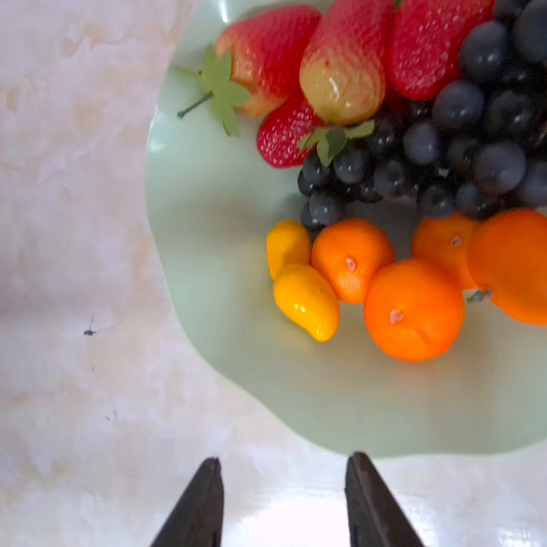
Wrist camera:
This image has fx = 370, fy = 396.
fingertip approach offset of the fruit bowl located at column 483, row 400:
4.9 centimetres
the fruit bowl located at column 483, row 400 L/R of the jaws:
right
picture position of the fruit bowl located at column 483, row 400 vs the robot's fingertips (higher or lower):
higher
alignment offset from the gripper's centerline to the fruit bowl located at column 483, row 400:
8.3 centimetres right, 2.7 centimetres down
